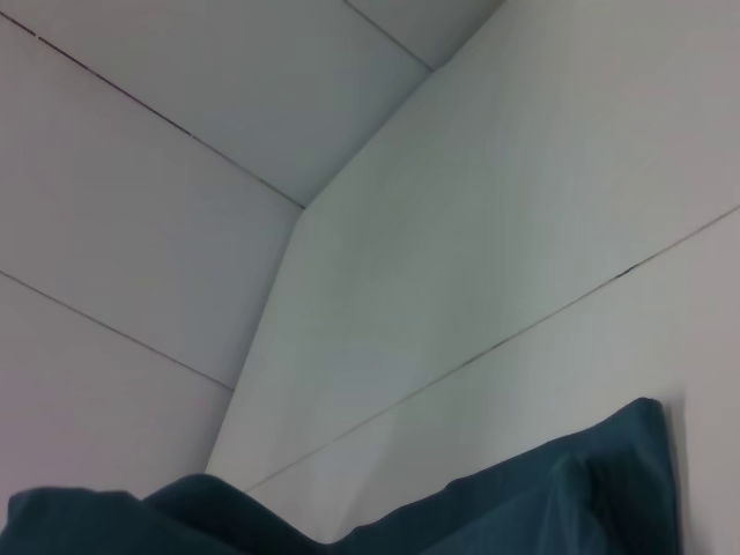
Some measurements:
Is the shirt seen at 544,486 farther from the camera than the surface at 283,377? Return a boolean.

False

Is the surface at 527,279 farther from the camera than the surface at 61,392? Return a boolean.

False

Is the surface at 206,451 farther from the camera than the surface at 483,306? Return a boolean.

True

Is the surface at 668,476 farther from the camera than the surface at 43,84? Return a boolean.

False

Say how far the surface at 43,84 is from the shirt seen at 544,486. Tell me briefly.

Just about 39.1 inches.

